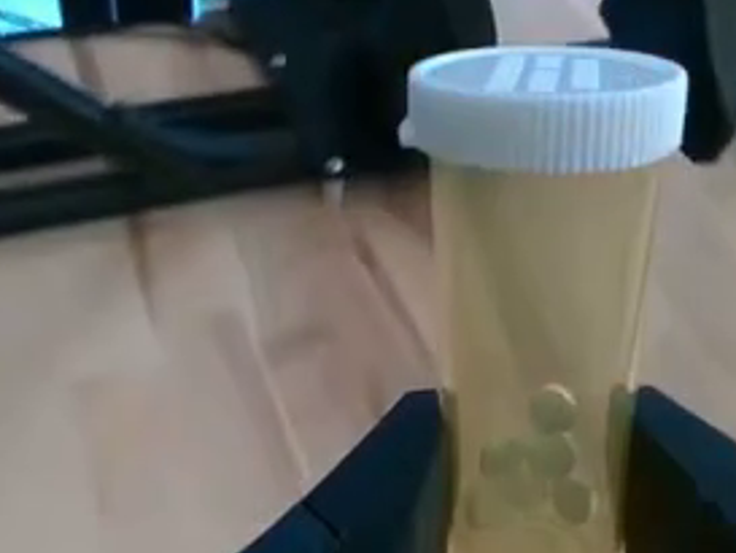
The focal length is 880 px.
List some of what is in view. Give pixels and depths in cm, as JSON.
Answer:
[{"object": "yellow bottle", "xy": [543, 341], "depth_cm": 8.9}]

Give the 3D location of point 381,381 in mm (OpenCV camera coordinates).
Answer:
(8, 53, 445)

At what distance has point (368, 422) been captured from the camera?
42.9 cm

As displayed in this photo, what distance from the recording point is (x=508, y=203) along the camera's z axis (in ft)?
0.272

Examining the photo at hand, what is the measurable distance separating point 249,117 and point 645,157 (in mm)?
484

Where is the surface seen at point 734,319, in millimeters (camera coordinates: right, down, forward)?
(216, 25, 495)

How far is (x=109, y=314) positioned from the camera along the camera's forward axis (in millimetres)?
459

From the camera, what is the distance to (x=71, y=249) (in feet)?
1.593

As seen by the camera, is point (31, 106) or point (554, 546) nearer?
point (554, 546)

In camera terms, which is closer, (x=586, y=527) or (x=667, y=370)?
(x=586, y=527)

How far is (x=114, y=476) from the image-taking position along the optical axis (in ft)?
1.307

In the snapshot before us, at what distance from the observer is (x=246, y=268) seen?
0.488 metres

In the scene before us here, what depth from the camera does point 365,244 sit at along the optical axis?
509mm

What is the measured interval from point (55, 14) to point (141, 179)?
0.196 metres

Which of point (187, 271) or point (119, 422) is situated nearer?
point (119, 422)

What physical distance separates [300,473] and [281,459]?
0.011 m

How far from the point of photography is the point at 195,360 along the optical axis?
0.445m

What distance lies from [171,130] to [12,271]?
11.5 cm
